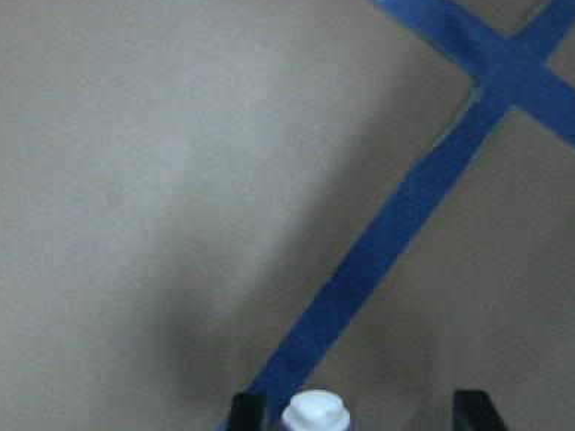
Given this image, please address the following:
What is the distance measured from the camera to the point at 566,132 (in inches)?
5.74

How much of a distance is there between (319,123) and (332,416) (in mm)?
64

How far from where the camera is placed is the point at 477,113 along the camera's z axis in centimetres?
14.6

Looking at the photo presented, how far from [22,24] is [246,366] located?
90mm

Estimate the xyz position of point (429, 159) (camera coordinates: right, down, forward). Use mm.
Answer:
(31, -12, 149)

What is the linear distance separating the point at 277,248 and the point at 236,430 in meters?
0.039

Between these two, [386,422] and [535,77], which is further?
[386,422]

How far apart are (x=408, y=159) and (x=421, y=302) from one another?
33 millimetres

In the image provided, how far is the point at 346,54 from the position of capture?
0.144 meters

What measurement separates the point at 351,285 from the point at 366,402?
0.096 ft

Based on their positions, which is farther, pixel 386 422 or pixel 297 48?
pixel 386 422

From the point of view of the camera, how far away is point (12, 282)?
159mm

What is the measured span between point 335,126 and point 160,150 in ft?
0.126

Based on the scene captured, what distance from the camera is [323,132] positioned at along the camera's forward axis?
14.8 cm

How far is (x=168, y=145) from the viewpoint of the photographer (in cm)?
15.0

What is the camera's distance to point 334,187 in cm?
15.1

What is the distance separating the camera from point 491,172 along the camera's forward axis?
0.149 meters

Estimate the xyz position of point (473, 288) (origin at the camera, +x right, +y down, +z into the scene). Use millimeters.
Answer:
(42, 16, 155)

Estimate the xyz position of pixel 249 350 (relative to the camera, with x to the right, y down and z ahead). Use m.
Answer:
(-0.009, 0.031, 0.161)

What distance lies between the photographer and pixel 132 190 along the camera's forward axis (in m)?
0.153
